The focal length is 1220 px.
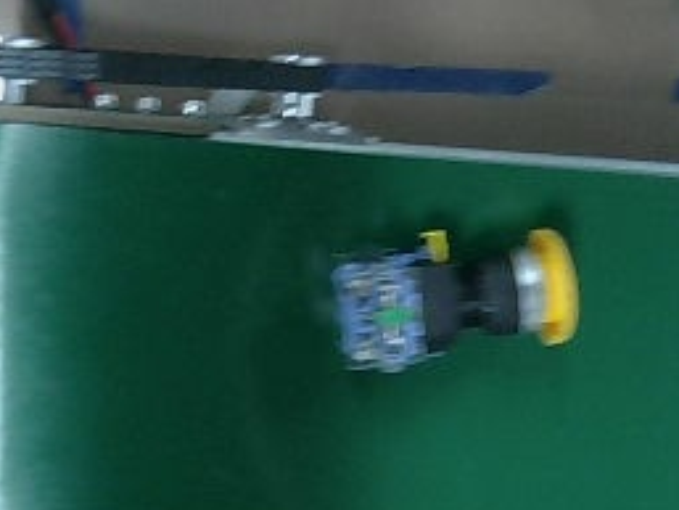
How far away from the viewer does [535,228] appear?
0.43 metres

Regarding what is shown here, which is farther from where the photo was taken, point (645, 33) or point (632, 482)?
point (645, 33)

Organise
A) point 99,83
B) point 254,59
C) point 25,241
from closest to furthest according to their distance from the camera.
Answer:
point 25,241, point 99,83, point 254,59

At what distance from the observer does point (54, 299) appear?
402 millimetres

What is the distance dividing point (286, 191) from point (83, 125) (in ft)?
0.23

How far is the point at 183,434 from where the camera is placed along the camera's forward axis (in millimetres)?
418

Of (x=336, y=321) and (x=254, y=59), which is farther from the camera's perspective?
(x=254, y=59)

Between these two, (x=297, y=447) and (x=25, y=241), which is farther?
(x=297, y=447)

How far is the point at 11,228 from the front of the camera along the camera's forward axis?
0.40 m

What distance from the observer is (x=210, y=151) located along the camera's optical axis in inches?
15.78

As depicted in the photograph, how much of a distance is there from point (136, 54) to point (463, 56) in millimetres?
132

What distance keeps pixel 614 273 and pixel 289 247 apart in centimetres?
11.5

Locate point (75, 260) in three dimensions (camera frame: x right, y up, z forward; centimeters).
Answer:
(-8.7, -0.2, 40.1)

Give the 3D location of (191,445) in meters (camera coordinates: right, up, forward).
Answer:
(-0.051, -0.066, 0.419)

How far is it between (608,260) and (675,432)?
0.07 meters

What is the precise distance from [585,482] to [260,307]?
5.39 inches

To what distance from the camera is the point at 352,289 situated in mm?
408

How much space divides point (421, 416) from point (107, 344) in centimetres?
11.3

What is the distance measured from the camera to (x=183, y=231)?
0.41 metres

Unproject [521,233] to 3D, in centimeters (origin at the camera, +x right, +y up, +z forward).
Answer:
(6.2, 0.7, 42.7)

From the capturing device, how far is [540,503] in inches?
17.59

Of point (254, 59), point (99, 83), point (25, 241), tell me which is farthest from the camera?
point (254, 59)

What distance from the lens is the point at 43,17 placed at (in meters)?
0.45
